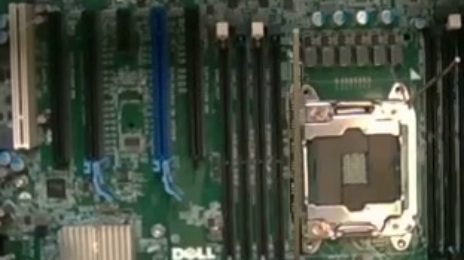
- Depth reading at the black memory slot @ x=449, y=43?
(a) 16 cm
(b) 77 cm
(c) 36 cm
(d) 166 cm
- (c) 36 cm
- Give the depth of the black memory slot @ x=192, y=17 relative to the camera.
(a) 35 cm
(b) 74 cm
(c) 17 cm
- (a) 35 cm
